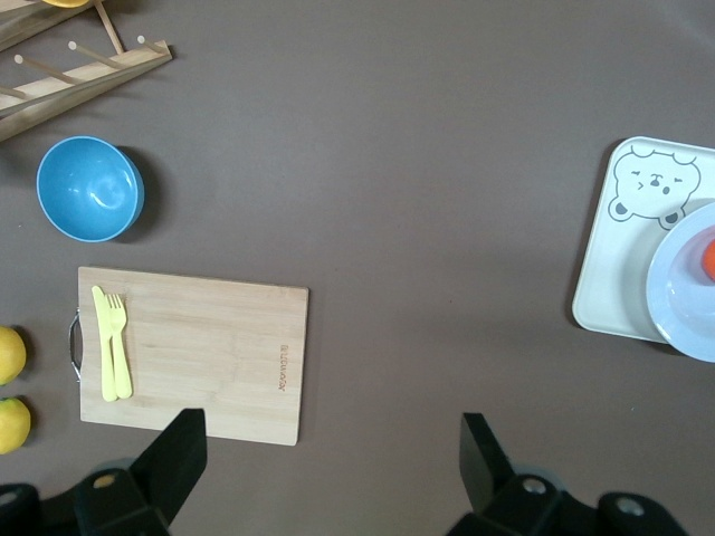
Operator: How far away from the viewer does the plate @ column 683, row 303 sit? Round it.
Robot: 23 inches
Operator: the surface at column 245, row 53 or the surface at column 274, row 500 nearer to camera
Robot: the surface at column 245, row 53
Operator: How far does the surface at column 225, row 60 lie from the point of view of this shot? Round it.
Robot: 23 inches
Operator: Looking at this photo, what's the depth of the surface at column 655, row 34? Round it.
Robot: 22 inches
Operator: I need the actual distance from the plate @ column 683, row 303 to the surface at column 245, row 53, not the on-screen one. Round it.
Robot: 27 inches
